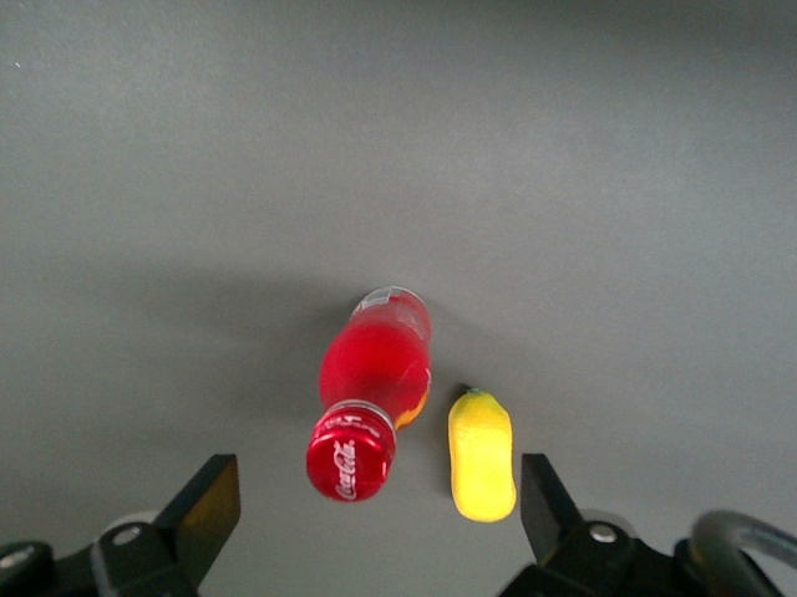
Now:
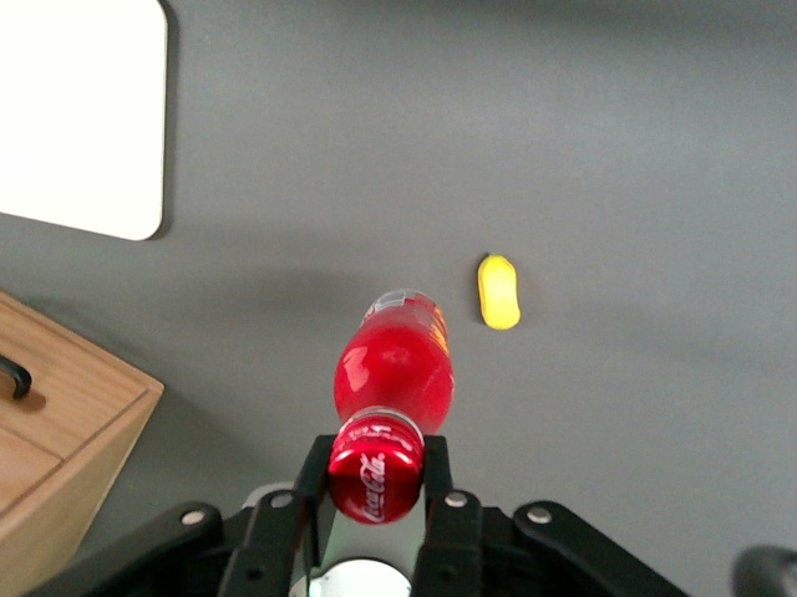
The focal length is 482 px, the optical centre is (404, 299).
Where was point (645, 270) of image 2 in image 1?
[723, 428]
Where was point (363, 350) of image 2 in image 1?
moved
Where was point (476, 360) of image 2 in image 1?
[439, 555]
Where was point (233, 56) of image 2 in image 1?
[64, 36]
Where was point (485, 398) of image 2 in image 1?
out of view
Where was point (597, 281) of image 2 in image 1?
[643, 441]
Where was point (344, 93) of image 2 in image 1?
[243, 110]
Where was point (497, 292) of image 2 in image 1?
[479, 461]
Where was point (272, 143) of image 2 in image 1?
[121, 181]
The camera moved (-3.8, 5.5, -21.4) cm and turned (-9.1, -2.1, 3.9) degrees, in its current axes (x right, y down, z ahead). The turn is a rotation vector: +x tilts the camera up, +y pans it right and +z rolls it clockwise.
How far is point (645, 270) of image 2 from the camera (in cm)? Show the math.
Match in image 1: (723, 428)
Lens distortion: small
With the camera's turn undone = (723, 428) rotated by (9.1, 2.1, -3.9) degrees = (746, 329)
Disparity in x = 746 − 645 = 101 px
Pixels from centre = 746 − 404 = 342 px
Depth = (focal length × move right − pixels from centre × move ahead) / disparity = (482 × (-3.8) − 342 × (-21.4)) / 101 = (-1831.6 − (-7318.8)) / 101 = 5487.2 / 101 = 54.3 cm
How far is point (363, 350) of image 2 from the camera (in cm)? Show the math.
Match in image 1: it moved, so can't triangulate
Estimated depth ≈ 18.2 cm
